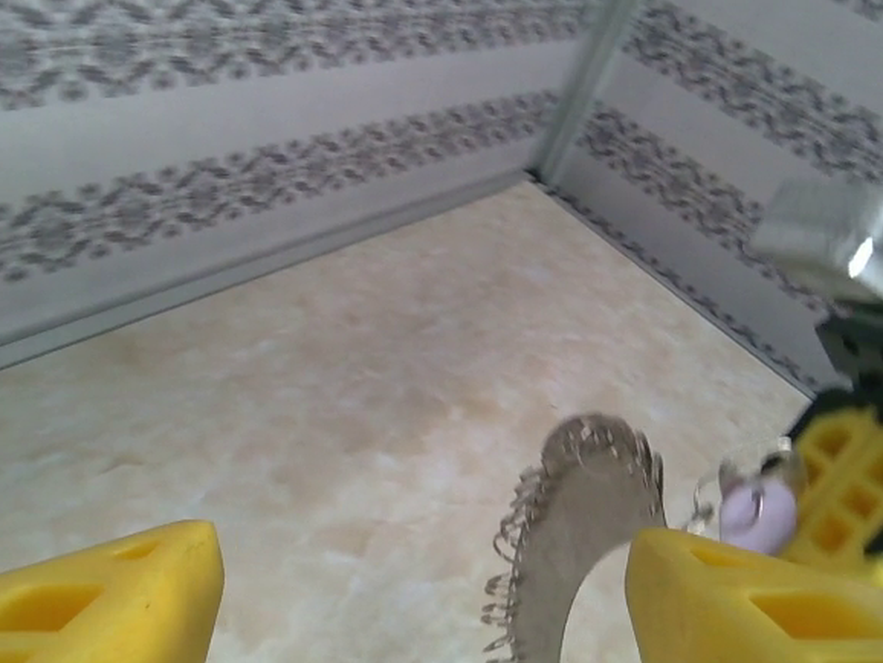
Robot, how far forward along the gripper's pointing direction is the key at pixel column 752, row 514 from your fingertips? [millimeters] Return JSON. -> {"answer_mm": 68}
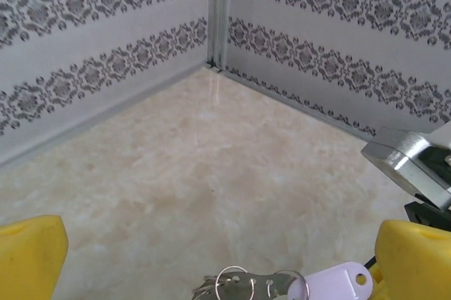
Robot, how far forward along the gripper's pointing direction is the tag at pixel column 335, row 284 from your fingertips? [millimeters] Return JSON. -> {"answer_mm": 47}
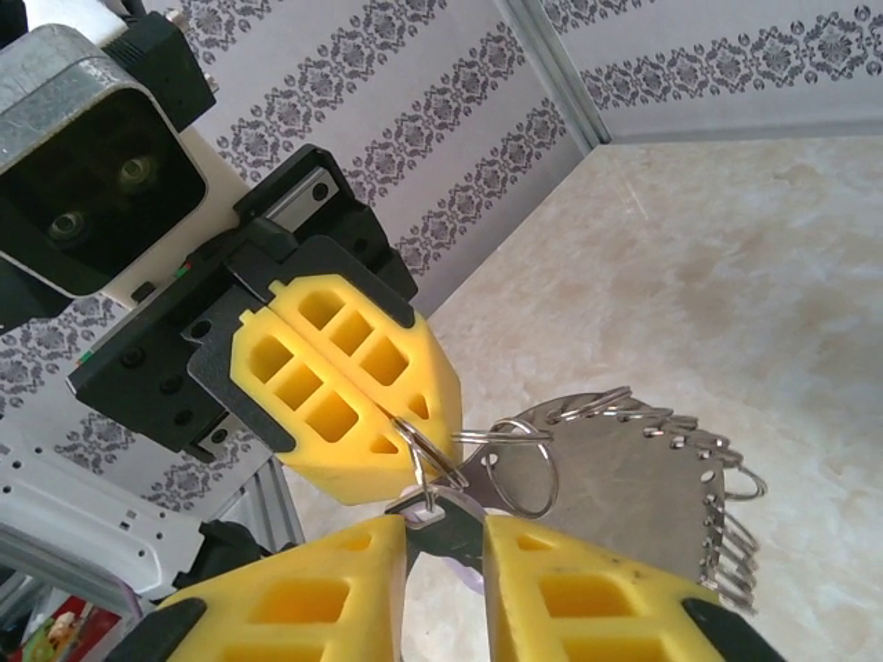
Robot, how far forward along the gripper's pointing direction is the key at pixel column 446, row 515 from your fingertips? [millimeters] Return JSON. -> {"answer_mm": 25}
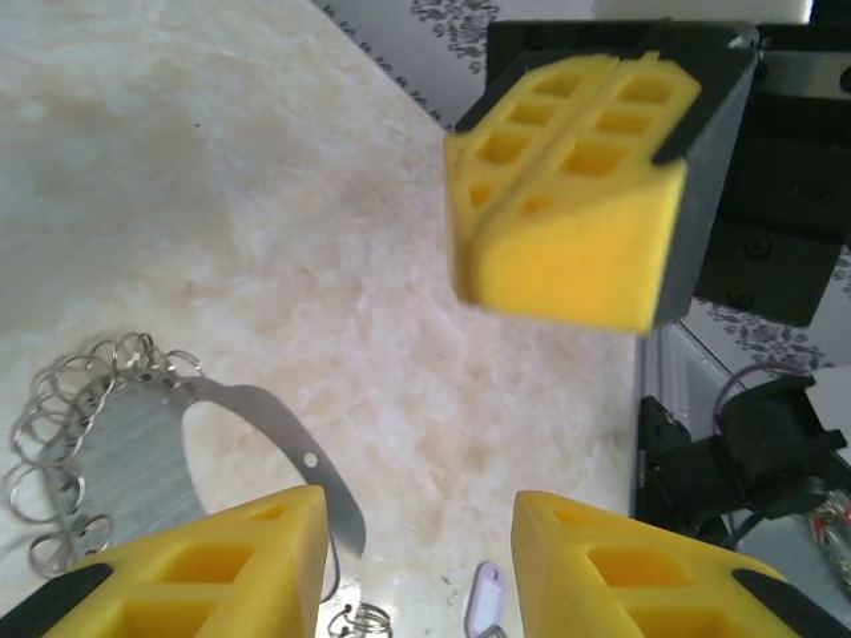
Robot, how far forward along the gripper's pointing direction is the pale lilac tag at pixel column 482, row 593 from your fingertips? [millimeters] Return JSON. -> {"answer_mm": 134}
